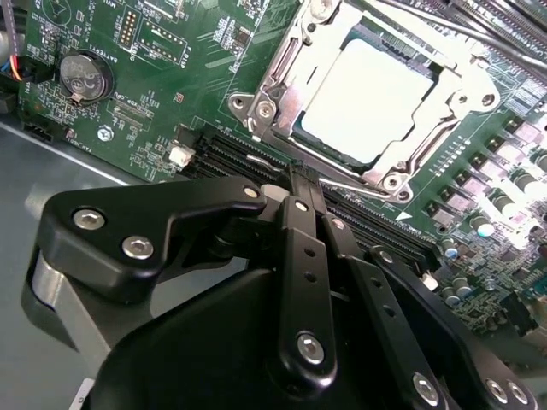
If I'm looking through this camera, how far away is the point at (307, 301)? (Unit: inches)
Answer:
around 3.0 inches
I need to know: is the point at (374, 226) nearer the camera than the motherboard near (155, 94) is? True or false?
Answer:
false
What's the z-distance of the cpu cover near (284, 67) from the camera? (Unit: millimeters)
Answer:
around 140 millimeters
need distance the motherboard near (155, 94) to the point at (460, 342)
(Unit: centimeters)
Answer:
around 15.2 centimeters
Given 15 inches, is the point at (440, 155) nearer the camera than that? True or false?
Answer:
true
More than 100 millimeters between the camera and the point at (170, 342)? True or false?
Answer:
false
